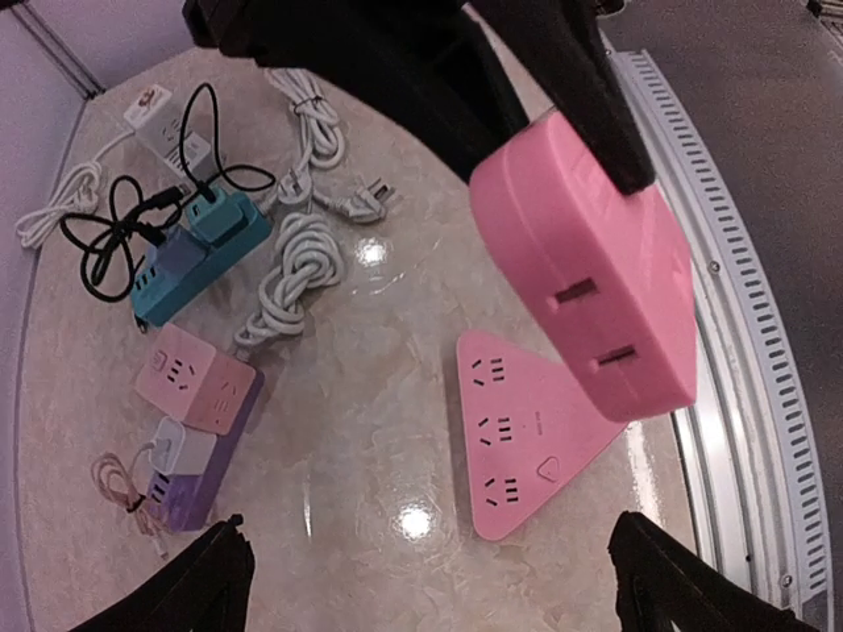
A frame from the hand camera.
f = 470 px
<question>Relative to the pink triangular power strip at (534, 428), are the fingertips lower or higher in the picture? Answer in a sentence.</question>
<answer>In the picture, the fingertips appear lower than the pink triangular power strip at (534, 428).</answer>
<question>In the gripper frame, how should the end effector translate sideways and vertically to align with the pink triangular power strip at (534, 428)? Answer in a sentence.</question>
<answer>Shift 2.9 inches right and 4.4 inches down.</answer>
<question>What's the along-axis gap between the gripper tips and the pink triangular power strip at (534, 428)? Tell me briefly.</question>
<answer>6.8 inches or so.</answer>
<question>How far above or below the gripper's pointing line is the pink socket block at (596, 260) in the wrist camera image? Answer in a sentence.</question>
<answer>Go 2.6 inches up.</answer>
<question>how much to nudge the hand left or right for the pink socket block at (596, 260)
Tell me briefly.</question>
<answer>Something like 0.9 inches right.</answer>
